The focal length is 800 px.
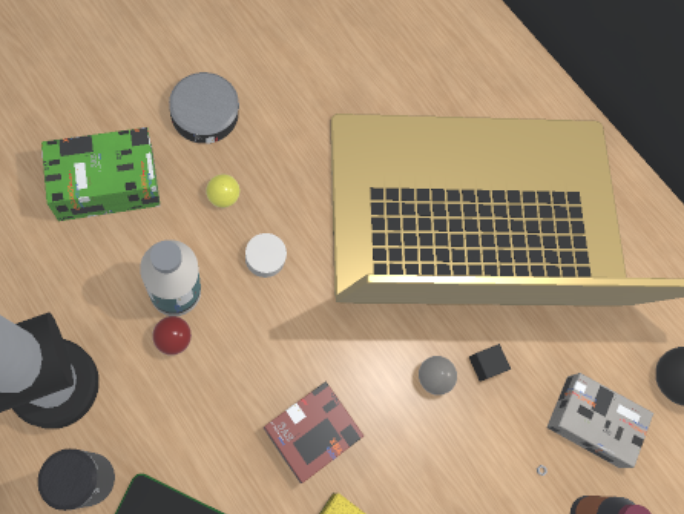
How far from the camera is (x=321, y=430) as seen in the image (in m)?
0.874

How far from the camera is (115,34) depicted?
994mm

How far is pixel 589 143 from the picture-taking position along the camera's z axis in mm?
1030

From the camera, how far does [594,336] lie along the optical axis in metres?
0.976

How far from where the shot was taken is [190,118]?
94.0cm

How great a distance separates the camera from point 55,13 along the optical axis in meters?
0.990

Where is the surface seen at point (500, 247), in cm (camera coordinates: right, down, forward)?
(19.0, -1.3, 97.6)

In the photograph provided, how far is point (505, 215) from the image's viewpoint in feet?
3.238

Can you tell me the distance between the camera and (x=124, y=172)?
0.878 metres

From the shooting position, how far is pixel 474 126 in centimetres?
101.5
